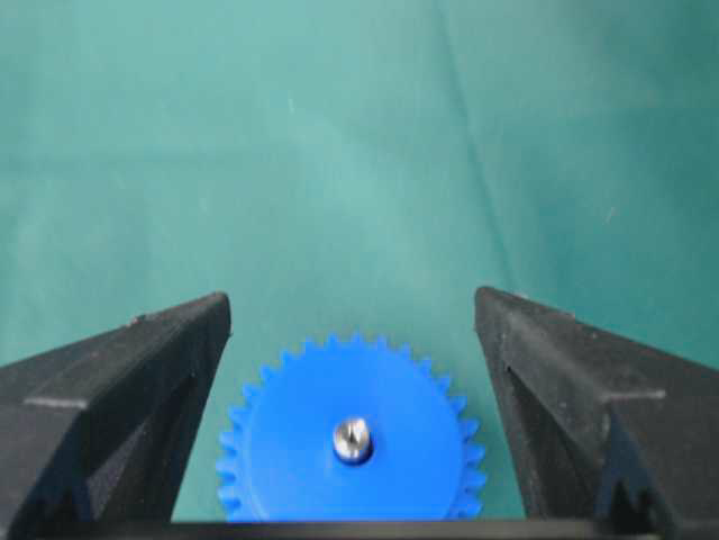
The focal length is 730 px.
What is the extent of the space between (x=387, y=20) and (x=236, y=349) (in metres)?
0.201

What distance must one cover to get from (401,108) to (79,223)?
15.8cm

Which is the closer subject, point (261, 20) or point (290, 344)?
point (290, 344)

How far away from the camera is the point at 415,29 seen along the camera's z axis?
1.257ft

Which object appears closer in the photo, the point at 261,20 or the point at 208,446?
the point at 208,446

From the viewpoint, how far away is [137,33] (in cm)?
38.3

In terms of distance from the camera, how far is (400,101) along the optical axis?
0.355m

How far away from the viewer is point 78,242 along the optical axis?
0.317m

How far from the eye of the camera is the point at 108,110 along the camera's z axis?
354 millimetres

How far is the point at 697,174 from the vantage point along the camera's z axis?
0.331 meters

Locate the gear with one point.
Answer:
(292, 461)

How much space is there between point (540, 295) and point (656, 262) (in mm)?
53

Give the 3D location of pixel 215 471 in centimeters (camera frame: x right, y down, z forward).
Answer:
(-5.1, 6.9, 26.5)

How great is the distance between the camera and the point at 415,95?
0.357 m

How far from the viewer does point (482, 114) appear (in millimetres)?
351

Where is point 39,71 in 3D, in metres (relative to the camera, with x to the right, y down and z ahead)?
(-0.159, -0.106, 0.368)

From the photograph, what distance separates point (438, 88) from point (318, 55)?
65 mm
